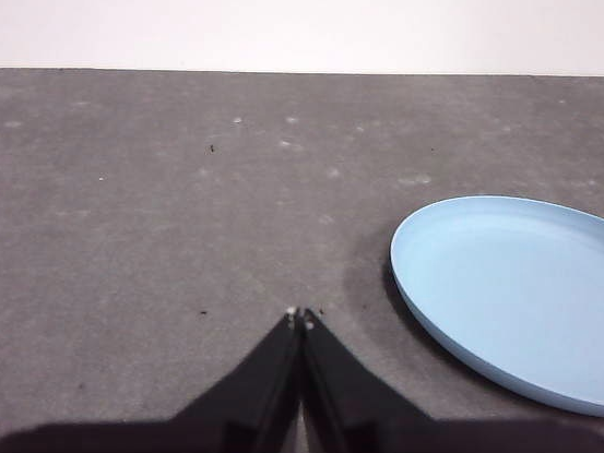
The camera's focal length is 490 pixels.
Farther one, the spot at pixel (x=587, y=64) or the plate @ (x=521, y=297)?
the spot at pixel (x=587, y=64)
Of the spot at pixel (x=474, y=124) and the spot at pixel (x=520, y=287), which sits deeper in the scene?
the spot at pixel (x=474, y=124)
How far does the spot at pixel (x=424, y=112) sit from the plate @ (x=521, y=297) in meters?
0.364 metres
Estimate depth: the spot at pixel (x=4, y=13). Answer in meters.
0.665 metres
